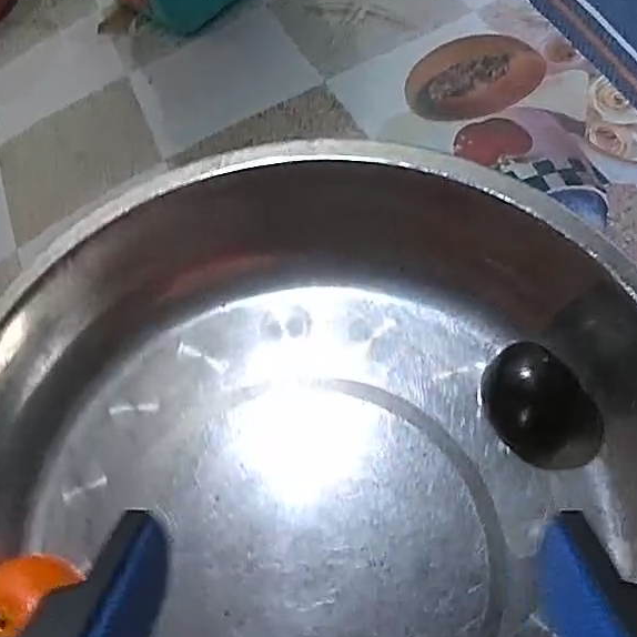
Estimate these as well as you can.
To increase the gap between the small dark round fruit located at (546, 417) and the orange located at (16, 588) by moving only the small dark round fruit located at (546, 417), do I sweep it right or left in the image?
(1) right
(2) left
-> 1
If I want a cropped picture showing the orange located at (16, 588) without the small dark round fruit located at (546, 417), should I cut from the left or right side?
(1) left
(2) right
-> 2
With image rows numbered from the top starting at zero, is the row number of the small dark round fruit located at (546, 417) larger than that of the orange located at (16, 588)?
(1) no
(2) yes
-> 1
